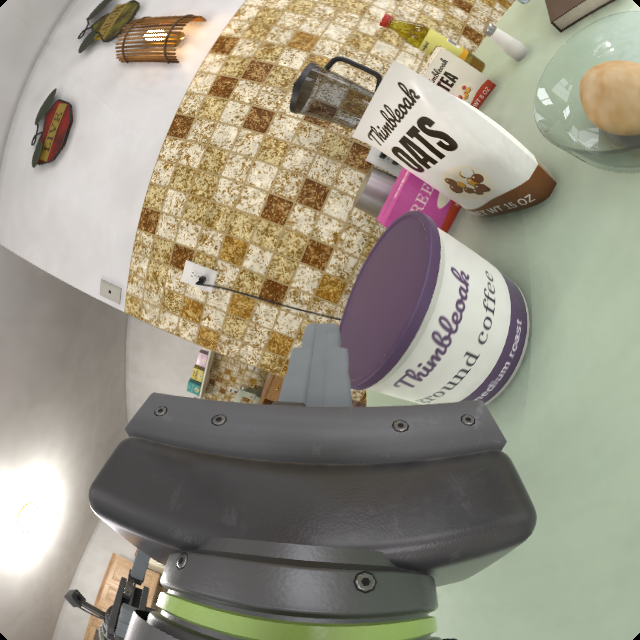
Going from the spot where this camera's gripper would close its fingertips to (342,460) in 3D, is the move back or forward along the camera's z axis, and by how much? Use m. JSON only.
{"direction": "back", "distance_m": 0.105}

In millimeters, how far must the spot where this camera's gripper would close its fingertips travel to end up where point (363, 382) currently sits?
54

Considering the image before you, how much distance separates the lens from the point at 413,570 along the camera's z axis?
3.4 cm

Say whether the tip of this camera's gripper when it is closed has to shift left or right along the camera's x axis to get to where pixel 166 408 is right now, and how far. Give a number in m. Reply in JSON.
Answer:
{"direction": "left", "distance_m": 0.049}

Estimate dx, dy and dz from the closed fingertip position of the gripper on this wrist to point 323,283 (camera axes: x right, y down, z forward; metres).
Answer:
(0.009, -0.125, 0.676)

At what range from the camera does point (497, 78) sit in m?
0.294

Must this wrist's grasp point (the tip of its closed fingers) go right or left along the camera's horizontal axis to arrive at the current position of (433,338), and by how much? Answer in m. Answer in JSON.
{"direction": "right", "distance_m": 0.073}

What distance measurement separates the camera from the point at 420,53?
532 mm

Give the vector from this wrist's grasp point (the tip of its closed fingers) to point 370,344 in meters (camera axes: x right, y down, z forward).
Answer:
(0.038, 0.008, 0.045)

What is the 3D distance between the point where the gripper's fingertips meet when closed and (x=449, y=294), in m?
0.089

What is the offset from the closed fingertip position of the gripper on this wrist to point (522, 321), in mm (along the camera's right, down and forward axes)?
(170, -10, 20)

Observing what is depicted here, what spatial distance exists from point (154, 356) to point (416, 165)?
12.035ft

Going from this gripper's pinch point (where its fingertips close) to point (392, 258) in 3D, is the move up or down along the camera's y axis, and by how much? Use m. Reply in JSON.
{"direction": "up", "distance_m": 0.065}

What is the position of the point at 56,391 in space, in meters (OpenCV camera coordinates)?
(-2.496, 0.677, 1.614)

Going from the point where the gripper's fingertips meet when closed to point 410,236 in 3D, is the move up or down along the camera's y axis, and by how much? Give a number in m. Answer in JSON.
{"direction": "up", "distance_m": 0.079}

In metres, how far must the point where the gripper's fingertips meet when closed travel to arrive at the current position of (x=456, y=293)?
0.095

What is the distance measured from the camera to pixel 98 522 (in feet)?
8.065

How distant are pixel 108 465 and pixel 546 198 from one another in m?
0.361

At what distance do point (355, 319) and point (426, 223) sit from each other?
0.123 metres

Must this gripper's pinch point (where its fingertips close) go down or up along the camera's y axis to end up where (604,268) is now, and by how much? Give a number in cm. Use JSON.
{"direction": "up", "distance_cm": 5.0}
